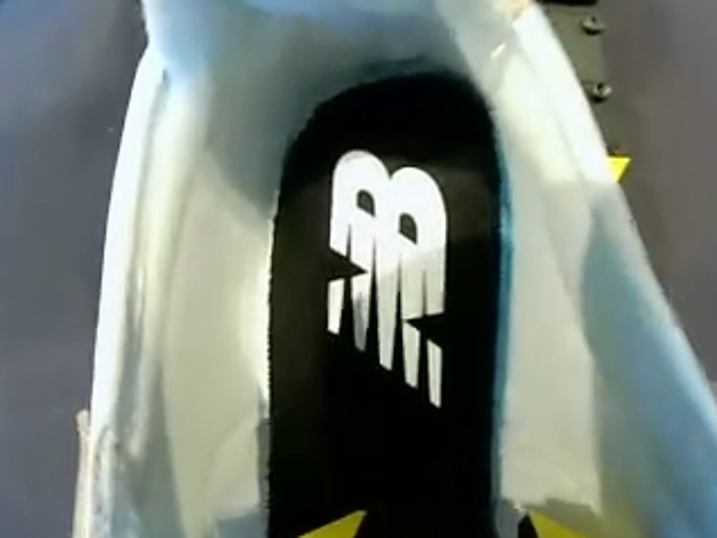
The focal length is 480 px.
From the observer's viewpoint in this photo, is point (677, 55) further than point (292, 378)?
Yes

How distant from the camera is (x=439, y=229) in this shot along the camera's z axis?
10.9 centimetres

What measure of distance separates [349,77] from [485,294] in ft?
0.20

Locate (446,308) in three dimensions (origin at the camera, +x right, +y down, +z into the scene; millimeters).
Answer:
(20, 9, 107)

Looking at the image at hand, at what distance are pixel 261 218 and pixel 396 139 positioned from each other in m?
0.04

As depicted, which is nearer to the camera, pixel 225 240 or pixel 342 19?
pixel 342 19

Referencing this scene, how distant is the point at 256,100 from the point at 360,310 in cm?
5.4

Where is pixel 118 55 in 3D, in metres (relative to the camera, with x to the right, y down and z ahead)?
(-0.121, -0.107, 0.196)

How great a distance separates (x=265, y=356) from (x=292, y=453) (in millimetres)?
25

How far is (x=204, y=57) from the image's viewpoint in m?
0.07

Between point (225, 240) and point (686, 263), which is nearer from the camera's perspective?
point (225, 240)

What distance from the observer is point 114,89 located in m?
0.19

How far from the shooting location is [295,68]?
0.10 m

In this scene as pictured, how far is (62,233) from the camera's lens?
0.19 meters

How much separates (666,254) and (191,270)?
0.458ft

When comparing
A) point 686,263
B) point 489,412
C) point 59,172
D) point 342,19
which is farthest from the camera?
point 59,172

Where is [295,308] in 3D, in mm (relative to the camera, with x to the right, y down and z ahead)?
(-16, 9, 116)

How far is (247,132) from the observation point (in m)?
0.10

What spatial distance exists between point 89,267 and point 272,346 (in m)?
0.11

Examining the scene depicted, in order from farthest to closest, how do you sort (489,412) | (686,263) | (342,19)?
(686,263) > (489,412) > (342,19)

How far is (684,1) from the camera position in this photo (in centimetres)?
14.5

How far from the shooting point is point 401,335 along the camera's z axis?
10.9 cm

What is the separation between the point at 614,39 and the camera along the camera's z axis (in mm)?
148
